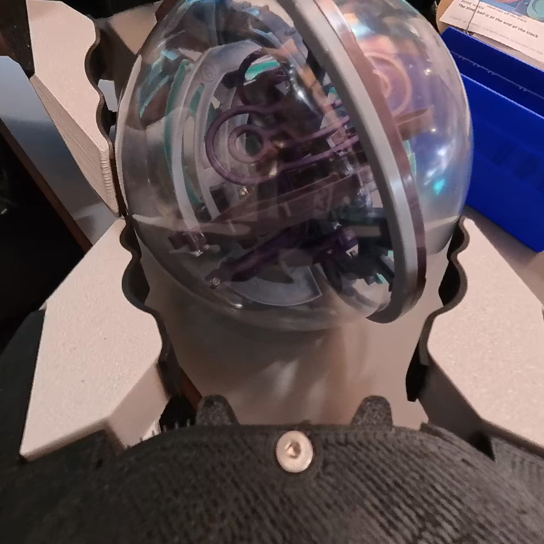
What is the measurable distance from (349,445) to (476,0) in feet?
1.930

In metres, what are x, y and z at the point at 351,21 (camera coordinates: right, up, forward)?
(0.022, 0.068, 0.075)

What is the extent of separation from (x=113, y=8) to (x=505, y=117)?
298 millimetres

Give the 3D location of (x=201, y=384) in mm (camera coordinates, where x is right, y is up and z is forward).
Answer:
(-34, -53, 167)

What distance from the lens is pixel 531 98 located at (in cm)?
35.9

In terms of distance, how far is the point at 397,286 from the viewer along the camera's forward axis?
3.79 inches

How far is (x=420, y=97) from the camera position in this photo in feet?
0.267

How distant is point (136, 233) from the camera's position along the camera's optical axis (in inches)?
4.88

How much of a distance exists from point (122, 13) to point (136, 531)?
0.708 ft

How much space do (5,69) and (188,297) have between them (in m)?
0.283

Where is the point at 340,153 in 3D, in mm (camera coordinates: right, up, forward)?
(19, 33, 81)

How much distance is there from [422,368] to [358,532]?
36 millimetres

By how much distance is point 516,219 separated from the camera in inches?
11.16

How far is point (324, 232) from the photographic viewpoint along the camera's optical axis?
0.092 m

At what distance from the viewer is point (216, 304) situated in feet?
0.398

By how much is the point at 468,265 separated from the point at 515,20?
50.1 cm

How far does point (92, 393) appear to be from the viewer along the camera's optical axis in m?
0.067

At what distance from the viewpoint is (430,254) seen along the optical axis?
102 mm
